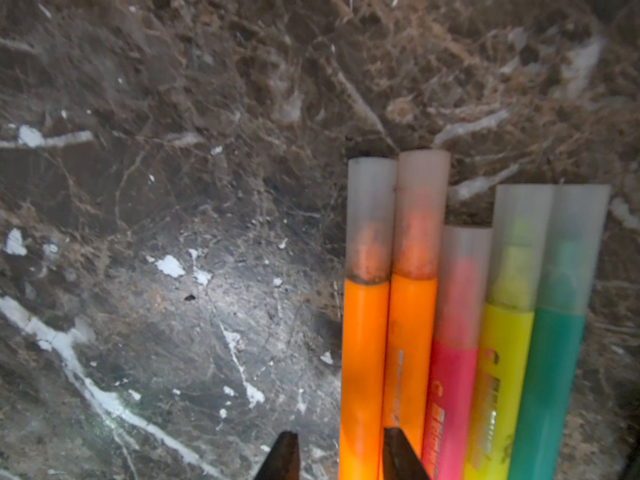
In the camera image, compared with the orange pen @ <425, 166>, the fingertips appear lower.
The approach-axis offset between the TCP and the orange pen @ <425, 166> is 30 mm.
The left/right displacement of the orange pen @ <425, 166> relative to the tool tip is 24 mm right.
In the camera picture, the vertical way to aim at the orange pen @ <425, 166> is up.
